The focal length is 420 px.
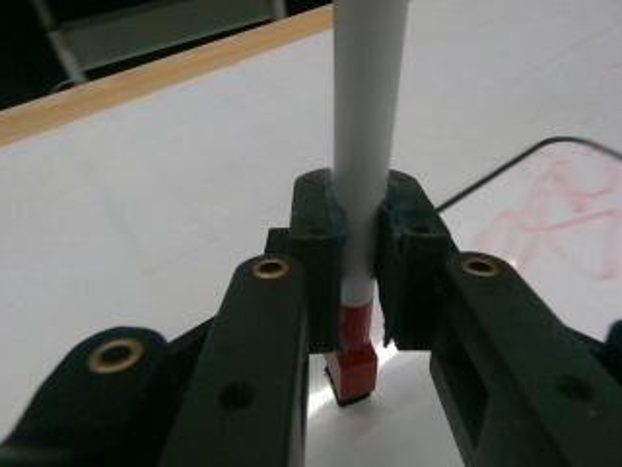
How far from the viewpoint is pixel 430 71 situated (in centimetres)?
28.0

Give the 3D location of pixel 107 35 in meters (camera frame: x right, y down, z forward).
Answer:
(-0.661, -0.644, 1.400)

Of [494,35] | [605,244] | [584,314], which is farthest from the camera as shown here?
[494,35]

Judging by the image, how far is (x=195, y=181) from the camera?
0.715 ft

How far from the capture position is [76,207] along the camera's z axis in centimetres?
21.2

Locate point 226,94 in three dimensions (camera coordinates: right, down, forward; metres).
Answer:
(-0.055, -0.092, 0.280)

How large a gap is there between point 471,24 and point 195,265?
29.5 centimetres

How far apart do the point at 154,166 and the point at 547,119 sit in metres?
0.22

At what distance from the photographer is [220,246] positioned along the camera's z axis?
184 mm

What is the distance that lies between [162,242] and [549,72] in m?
0.26

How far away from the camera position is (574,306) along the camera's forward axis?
143 mm

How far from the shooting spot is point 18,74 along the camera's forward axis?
1.37 m

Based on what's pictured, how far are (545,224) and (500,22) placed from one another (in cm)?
23.7

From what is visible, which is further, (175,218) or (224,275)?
(175,218)

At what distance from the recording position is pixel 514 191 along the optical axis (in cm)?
18.5

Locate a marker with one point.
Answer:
(364, 146)

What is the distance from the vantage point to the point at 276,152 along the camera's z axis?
229 millimetres

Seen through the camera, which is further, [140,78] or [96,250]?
[140,78]
